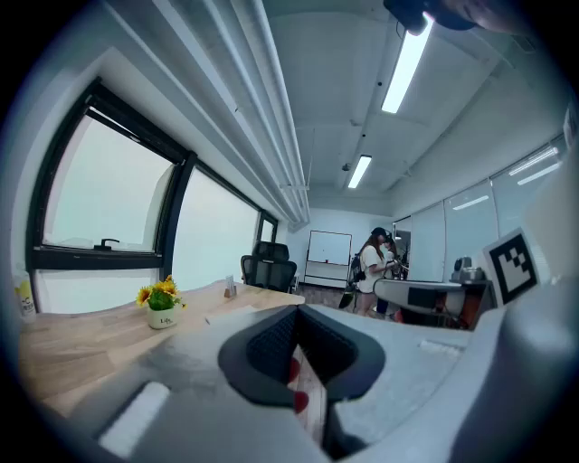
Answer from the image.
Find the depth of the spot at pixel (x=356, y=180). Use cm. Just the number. 275.0
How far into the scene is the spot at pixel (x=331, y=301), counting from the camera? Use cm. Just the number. 289.0
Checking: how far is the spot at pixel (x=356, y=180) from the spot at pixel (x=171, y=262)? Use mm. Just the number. 3339
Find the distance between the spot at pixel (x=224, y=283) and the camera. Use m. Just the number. 1.077
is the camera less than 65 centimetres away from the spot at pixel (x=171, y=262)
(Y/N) N.
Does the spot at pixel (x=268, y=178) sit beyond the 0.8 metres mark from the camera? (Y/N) Y.
